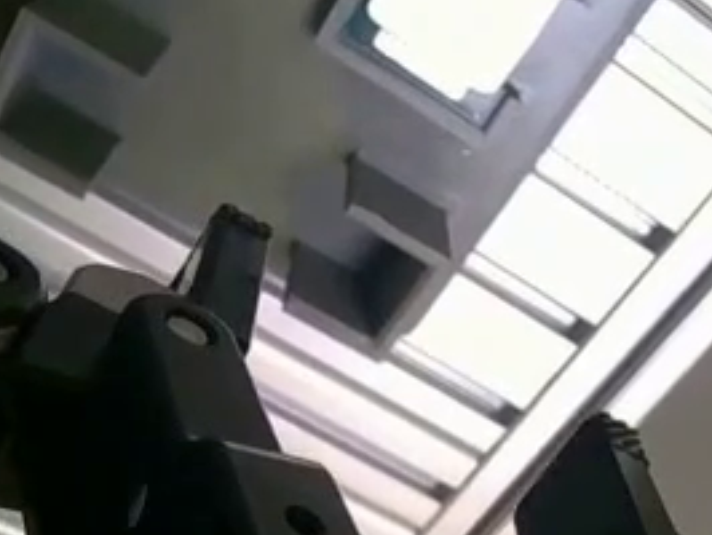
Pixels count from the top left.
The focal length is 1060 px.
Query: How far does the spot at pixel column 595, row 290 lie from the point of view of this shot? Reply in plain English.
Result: The range from the camera to the spot at pixel column 595, row 290 is 343 millimetres.
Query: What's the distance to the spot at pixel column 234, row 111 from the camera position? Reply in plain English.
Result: From where the picture was taken, the spot at pixel column 234, row 111 is about 314 millimetres away.
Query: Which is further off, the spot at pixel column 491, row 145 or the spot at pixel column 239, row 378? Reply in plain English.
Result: Ranking the spot at pixel column 491, row 145 and the spot at pixel column 239, row 378 by depth, the farther comes out as the spot at pixel column 491, row 145.
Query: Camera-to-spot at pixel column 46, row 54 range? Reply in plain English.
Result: The camera is separated from the spot at pixel column 46, row 54 by 306 millimetres.
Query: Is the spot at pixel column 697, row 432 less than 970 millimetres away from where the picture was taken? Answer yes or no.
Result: No.
